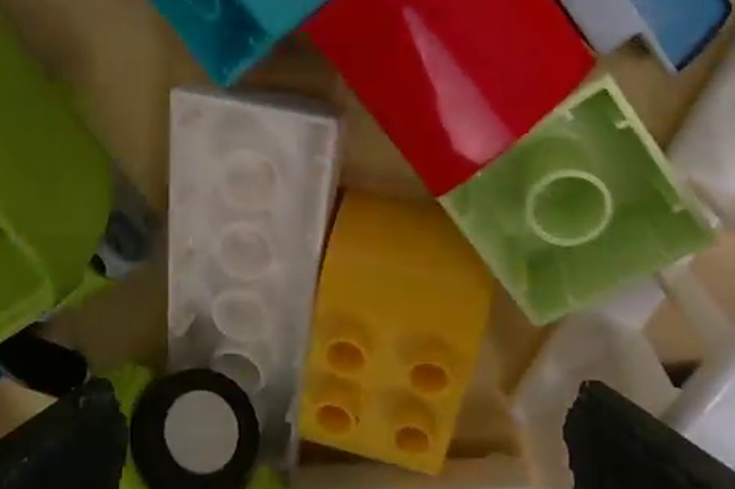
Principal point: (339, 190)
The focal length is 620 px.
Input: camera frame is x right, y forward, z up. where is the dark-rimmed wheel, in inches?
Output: (-1.2, 5.0, -2.0)
